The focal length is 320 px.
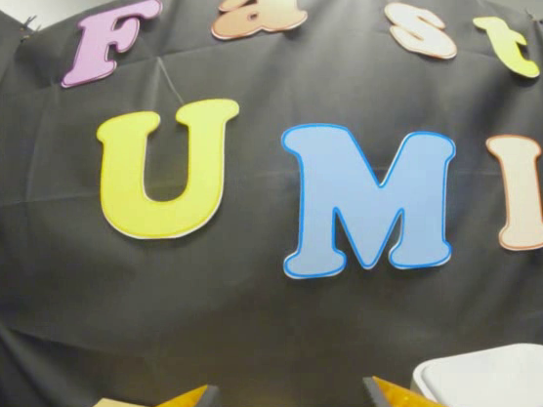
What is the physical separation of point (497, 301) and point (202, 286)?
2.259ft

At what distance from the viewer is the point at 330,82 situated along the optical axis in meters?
0.681

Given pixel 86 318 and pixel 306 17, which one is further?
pixel 306 17

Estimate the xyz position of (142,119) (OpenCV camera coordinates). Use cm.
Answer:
(-30.8, -23.6, 68.5)

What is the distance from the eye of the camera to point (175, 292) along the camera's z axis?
613 millimetres

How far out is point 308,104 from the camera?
26.46 inches

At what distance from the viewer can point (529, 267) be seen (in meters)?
0.577

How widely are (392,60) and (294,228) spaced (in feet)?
1.818

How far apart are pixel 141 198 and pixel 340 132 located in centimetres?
46.1

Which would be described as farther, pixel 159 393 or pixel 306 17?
pixel 306 17

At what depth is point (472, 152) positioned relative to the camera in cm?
63.5

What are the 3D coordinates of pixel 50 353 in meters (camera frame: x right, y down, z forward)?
(-0.617, 0.433, 0.601)

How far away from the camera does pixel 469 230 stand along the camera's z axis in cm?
60.3

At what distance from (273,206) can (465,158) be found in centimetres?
46.9

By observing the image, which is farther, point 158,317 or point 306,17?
point 306,17

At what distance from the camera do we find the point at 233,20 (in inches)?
29.10

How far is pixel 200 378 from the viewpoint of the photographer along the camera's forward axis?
0.577 meters

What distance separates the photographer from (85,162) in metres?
0.679

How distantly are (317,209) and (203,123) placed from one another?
1.091 feet

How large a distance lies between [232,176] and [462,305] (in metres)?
0.607

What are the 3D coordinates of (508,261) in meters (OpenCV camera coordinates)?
(0.570, 0.135, 0.585)
